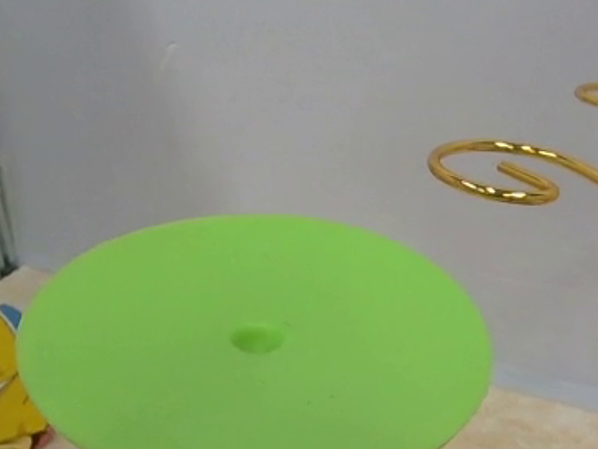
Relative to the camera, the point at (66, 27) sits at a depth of 63.0 cm.
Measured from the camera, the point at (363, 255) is 13.2 cm away.
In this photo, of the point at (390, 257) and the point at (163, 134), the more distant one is the point at (163, 134).
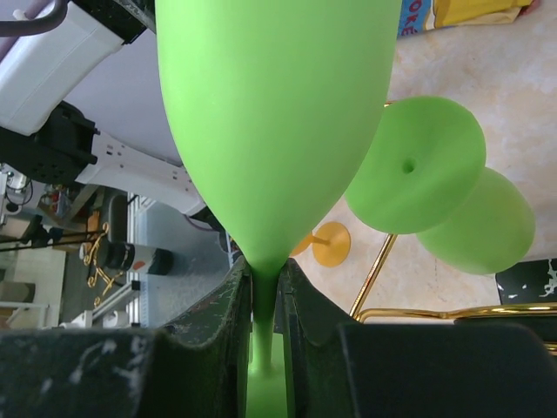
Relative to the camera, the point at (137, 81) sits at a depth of 72.3 cm.
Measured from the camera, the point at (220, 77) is 9.0 cm away.
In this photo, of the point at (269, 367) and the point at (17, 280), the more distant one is the point at (17, 280).
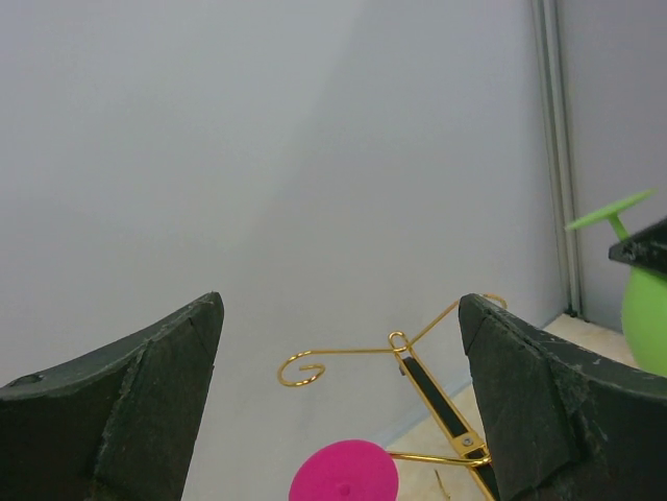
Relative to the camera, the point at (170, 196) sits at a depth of 45.4 cm.
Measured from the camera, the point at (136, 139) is 42.4 cm away.
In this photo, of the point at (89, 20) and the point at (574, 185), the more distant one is the point at (574, 185).
